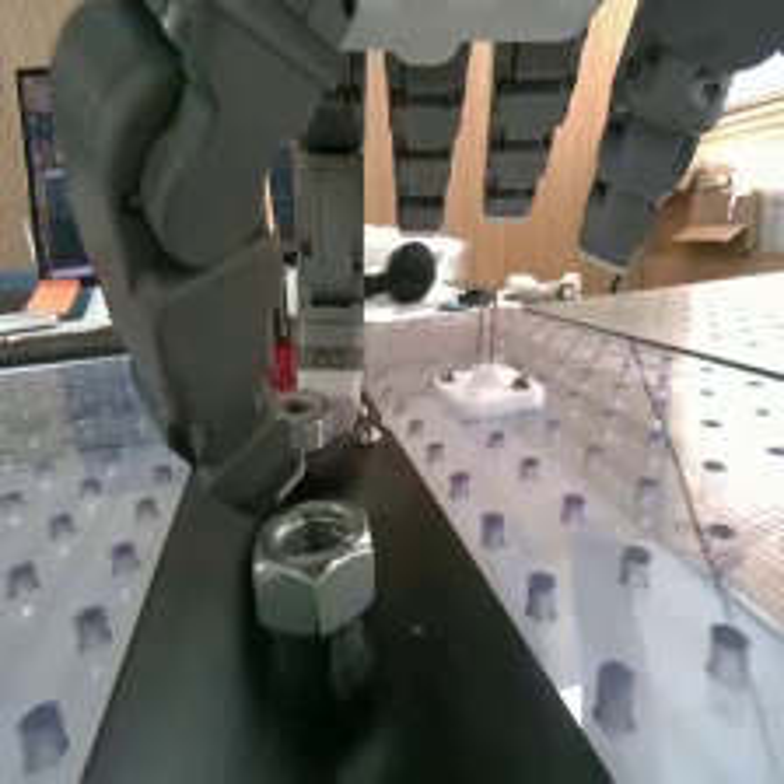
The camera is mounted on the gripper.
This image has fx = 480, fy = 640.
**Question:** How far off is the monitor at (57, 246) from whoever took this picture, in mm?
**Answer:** Approximately 942 mm.

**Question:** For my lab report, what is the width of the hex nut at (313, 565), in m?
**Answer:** Something like 0.018 m.

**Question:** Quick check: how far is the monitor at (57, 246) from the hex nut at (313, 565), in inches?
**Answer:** I'd say 44.0 in.

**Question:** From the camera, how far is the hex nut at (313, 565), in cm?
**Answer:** Roughly 7.2 cm.

